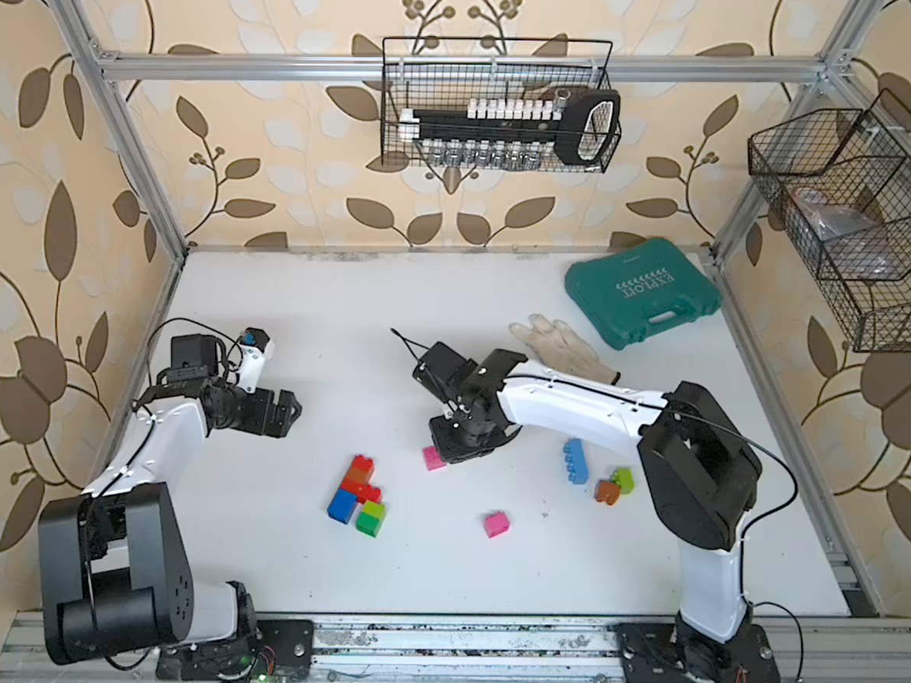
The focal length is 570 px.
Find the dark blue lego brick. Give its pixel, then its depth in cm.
(342, 506), 87.9 cm
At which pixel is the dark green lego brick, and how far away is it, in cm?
(367, 524), 84.5 cm
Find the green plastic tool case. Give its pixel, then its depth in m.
(629, 291), 1.090 m
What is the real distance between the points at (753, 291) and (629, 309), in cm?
32.3
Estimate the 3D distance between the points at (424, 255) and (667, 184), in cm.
51.3
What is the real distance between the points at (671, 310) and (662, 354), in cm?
9.4
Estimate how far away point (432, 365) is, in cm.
74.0
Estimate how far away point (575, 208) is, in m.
1.182
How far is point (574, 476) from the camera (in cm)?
90.2
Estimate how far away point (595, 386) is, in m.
0.586
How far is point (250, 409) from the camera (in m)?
0.803
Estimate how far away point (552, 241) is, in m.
1.249
